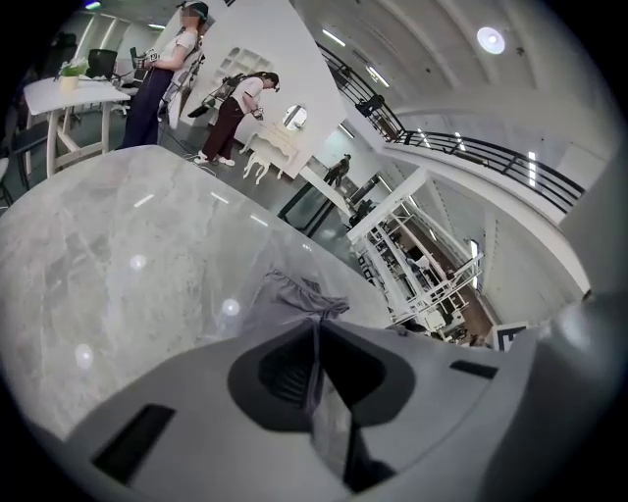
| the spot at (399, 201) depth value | 9.4 feet |
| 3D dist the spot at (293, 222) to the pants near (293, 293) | 6.3 feet |
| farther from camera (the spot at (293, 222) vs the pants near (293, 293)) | the spot at (293, 222) |
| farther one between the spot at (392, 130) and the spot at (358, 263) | the spot at (392, 130) |
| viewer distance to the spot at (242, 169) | 7.1 feet |
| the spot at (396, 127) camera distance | 12.8 feet |
